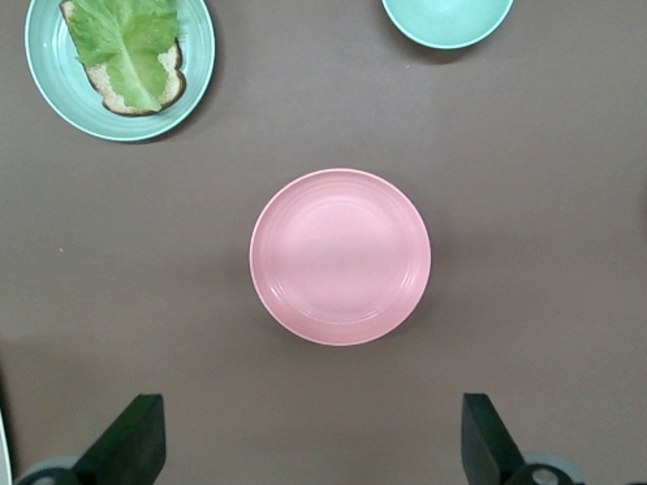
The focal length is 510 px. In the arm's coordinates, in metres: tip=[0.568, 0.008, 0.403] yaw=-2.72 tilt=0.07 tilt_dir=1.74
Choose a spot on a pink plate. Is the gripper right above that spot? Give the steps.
Pink plate: at (340, 255)
Spot straight below the gripper: (344, 213)
Error right in the image ≈ -0.005 m
Error up in the image ≈ -0.048 m
Image right, in the arm's axes = (cos(yaw), sin(yaw)) = (cos(-2.72), sin(-2.72)) = (-0.912, -0.409)
Image up, in the arm's axes = (-sin(yaw), cos(yaw)) = (0.409, -0.912)
Move = error right · image right + error up · image up = -0.005 · (-0.912, -0.409) + (-0.048) · (0.409, -0.912) = (-0.015, 0.046) m
New position = tip + move = (0.568, 0.008) + (-0.015, 0.046) = (0.553, 0.054) m
Length of the move = √((-0.015)² + 0.046²) = 0.048 m
Lined up (within 0.02 m)? 0.048 ≥ 0.02, so no
